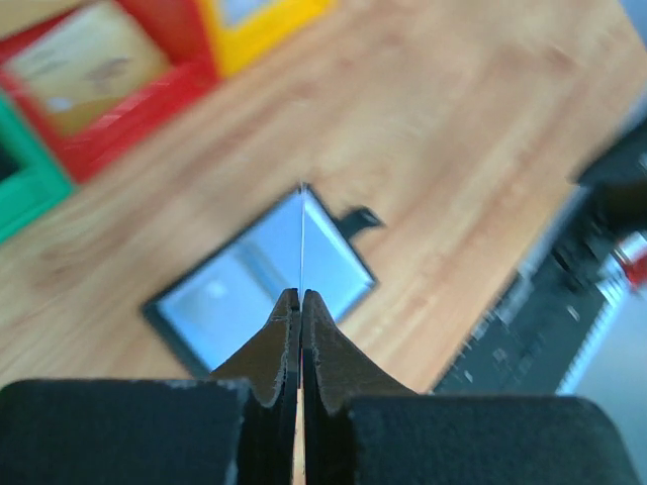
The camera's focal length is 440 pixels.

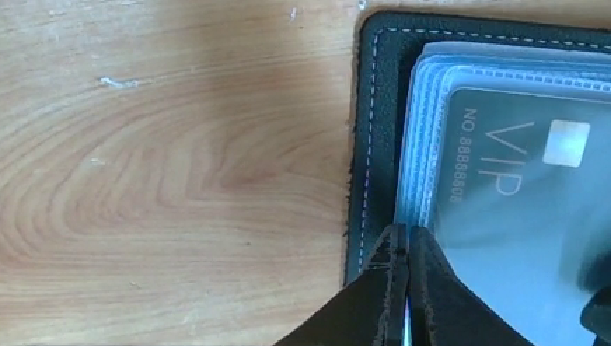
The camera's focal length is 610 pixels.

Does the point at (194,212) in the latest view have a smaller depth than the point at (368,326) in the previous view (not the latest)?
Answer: Yes
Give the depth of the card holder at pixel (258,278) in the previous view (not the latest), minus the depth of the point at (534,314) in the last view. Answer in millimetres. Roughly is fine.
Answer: 165 mm
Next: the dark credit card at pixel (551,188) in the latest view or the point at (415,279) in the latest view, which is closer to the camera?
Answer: The point at (415,279) in the latest view
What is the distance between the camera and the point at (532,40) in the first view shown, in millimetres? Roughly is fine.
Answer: 494 mm
